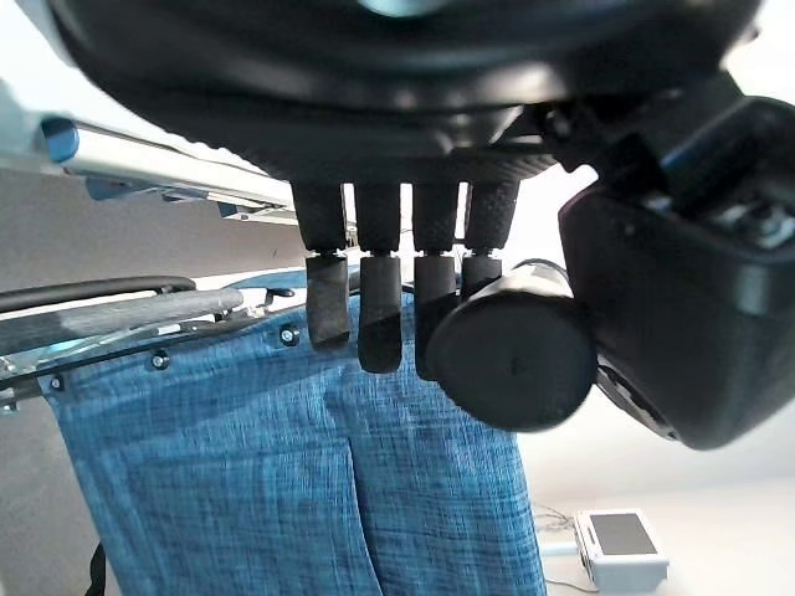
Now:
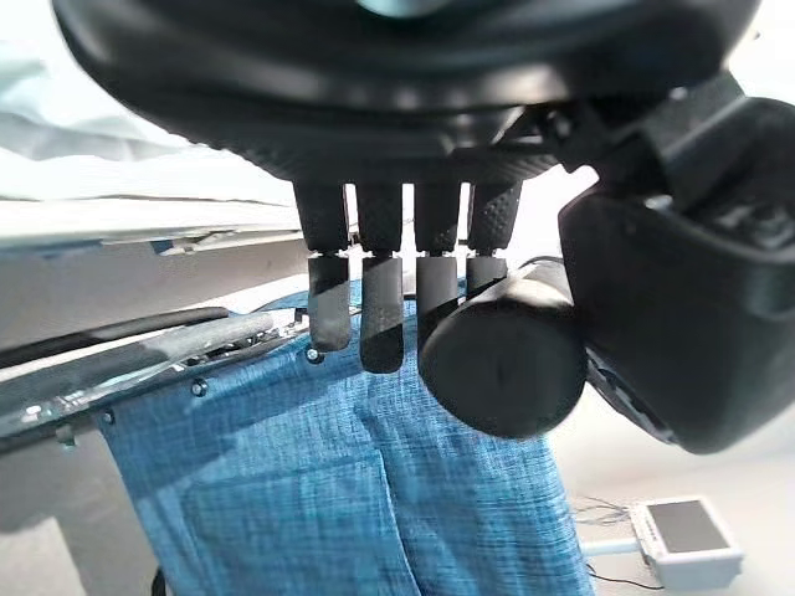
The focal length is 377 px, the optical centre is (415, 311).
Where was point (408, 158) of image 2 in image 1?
on the gripper
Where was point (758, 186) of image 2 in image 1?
on the gripper
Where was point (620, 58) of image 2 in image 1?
on the gripper
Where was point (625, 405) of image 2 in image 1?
on the gripper
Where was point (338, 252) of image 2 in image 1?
on the gripper
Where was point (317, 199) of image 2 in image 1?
on the gripper
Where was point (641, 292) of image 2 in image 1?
on the gripper
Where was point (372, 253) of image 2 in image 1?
on the gripper
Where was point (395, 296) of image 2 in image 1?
moved
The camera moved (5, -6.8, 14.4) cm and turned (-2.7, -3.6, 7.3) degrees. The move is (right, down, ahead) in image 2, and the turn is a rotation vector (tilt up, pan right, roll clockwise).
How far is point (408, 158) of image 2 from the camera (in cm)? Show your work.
Match in image 1: it moves with the camera, so can't triangulate
Estimated depth ~ 8.4 cm
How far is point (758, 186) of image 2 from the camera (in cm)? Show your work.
Match in image 1: it moves with the camera, so can't triangulate
Estimated depth ~ 5.9 cm
